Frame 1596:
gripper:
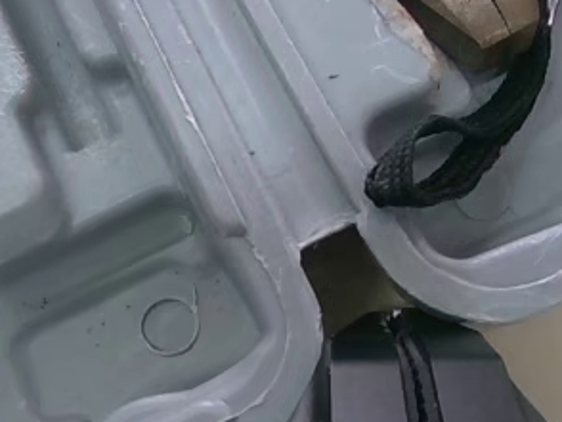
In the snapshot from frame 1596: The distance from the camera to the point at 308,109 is 95 millimetres.
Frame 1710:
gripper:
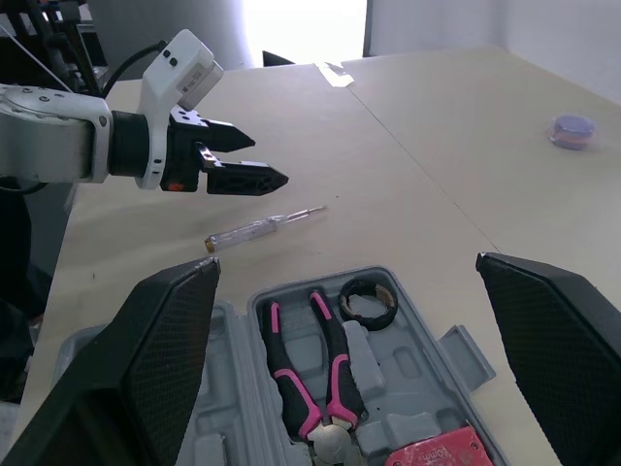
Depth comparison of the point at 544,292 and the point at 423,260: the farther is the point at 423,260.
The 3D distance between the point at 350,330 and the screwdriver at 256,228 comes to 146 millimetres.
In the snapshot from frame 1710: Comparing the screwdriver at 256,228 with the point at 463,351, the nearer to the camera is the point at 463,351.
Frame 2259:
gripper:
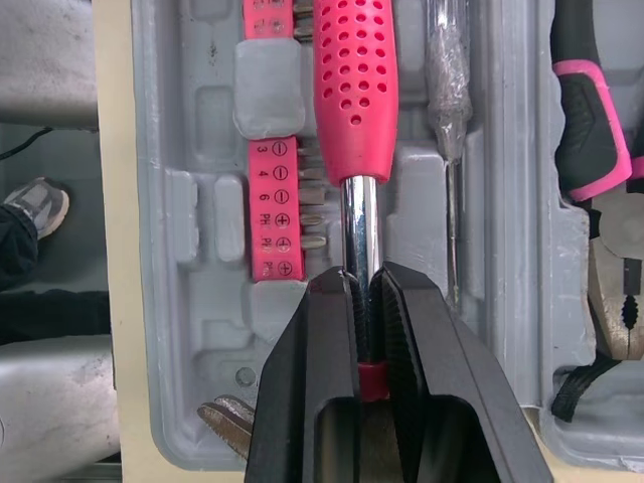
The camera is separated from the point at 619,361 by 126 millimetres.
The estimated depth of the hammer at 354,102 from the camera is 95 millimetres.
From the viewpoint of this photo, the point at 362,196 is 97 millimetres away.
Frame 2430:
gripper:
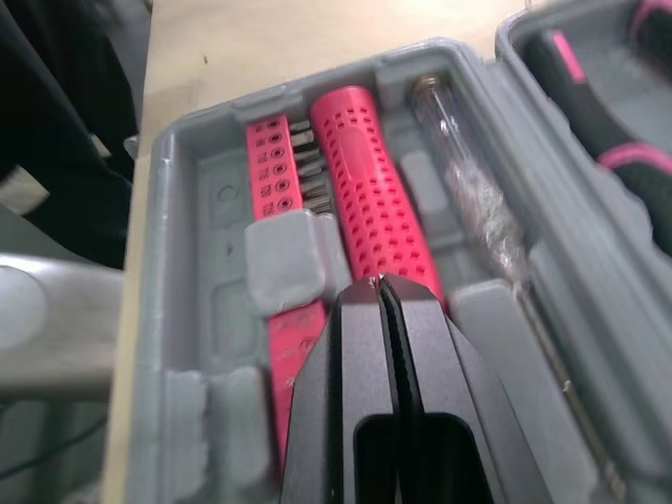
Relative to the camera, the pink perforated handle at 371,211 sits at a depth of 116 millimetres.
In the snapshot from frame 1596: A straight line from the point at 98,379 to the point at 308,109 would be 45 millimetres long.
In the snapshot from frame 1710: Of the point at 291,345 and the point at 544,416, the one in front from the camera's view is the point at 544,416.
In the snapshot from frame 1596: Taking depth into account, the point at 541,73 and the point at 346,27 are 27 millimetres apart.
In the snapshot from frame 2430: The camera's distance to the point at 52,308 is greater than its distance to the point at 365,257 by 149 millimetres.
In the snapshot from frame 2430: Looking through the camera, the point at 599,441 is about 83 millimetres away.
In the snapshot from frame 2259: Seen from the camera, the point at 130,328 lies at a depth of 142 millimetres.
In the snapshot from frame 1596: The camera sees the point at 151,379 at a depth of 99 millimetres.
